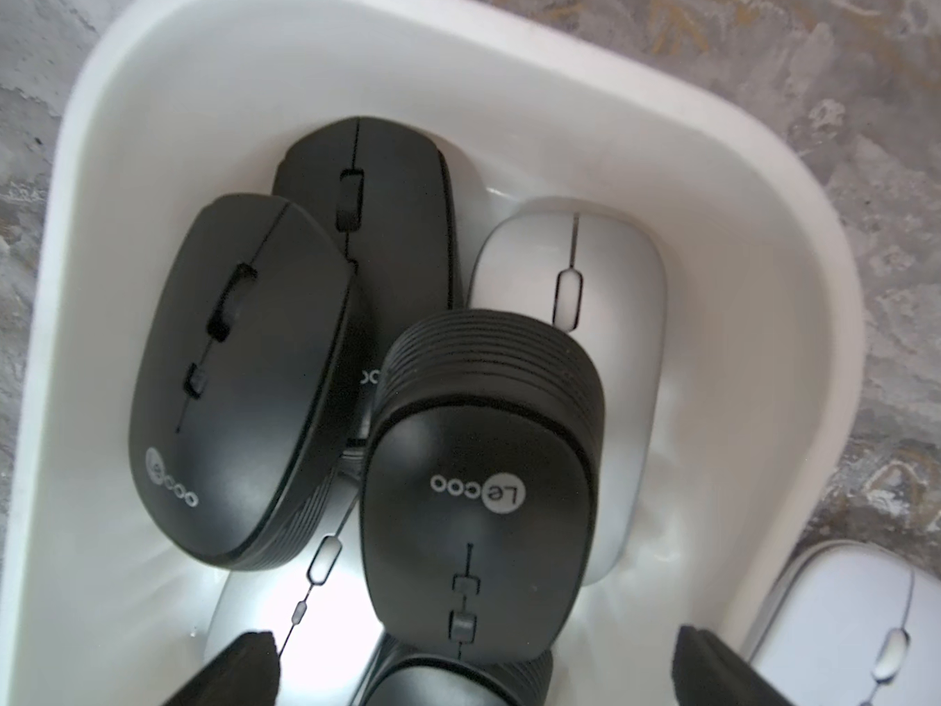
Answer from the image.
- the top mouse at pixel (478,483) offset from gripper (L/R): left: 0.1 centimeters
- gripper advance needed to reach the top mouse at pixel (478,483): 1.9 centimeters
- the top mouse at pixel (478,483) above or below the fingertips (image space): above
